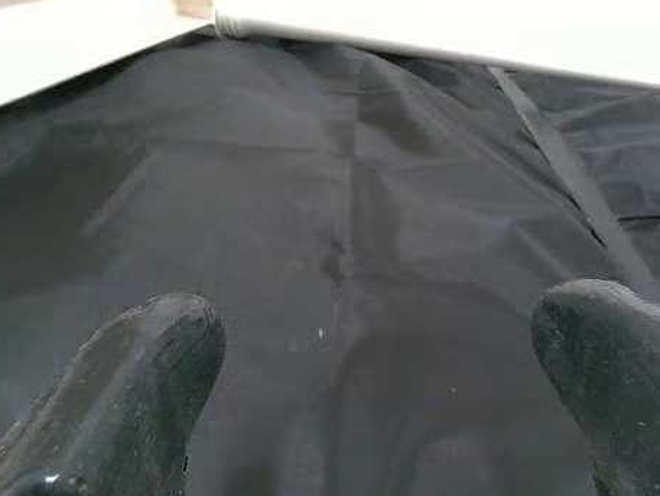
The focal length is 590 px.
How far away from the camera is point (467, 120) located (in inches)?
15.38

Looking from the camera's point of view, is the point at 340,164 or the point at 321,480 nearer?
the point at 321,480

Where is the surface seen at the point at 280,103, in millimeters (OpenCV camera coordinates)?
(-30, -87, 353)

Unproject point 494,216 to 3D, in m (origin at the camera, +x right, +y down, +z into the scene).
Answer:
(0.079, -0.015, 0.282)

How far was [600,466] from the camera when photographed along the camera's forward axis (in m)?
0.084

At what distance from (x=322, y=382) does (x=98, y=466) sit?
0.382 feet

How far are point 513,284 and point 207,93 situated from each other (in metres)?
0.213

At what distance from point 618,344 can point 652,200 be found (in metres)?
0.290

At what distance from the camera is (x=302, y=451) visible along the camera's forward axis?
15.5cm

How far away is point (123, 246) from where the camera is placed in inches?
8.44

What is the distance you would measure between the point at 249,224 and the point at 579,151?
26.3 centimetres

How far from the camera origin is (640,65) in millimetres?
501

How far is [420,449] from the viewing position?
15.6cm

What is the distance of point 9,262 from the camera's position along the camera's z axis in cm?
19.6

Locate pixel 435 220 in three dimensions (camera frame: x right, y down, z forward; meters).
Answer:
(0.048, -0.013, 0.270)

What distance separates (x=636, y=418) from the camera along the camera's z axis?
73 millimetres

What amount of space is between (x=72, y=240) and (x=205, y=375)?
0.140 metres

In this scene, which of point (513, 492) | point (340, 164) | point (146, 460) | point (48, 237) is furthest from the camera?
point (340, 164)

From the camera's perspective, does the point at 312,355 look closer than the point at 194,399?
No

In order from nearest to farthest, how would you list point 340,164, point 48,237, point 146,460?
point 146,460, point 48,237, point 340,164

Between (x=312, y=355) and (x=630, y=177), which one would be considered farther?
(x=630, y=177)

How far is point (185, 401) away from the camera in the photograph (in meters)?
0.085
